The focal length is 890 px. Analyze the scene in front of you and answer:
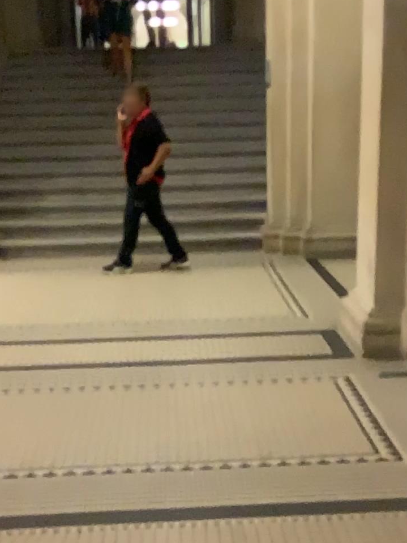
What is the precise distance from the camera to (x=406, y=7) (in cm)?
477

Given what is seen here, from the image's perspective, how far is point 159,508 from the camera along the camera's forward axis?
127 inches

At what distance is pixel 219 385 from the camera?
4.58 m

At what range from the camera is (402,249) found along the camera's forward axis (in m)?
4.82

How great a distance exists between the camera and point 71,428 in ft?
13.3

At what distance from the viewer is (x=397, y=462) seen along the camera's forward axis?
354cm

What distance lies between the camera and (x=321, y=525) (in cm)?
306
